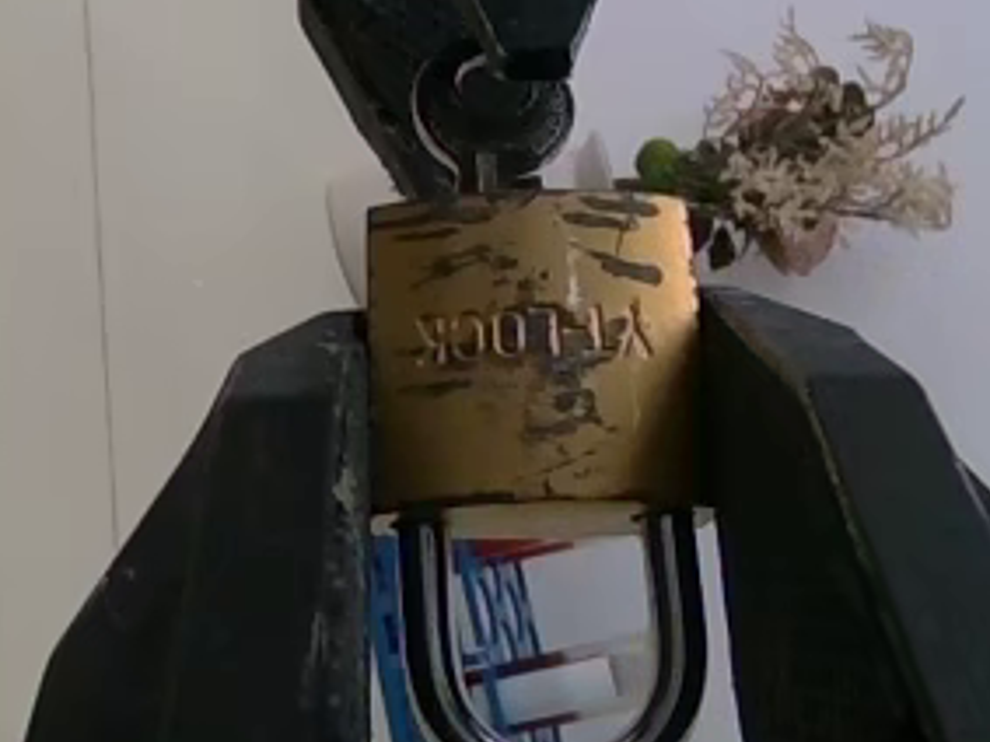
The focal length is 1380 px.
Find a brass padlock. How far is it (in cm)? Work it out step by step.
Position in the image: (526, 309)
Opposite edges: (372, 364), (694, 364)
Size in the image = 694 − 372 = 322 px
True size ≈ 2.2 cm
Depth = focal length × true size / size in the image = 1380 × 2.2 / 322 = 9.4 cm
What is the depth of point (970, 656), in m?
0.062
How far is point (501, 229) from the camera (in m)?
0.096
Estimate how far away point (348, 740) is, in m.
0.065
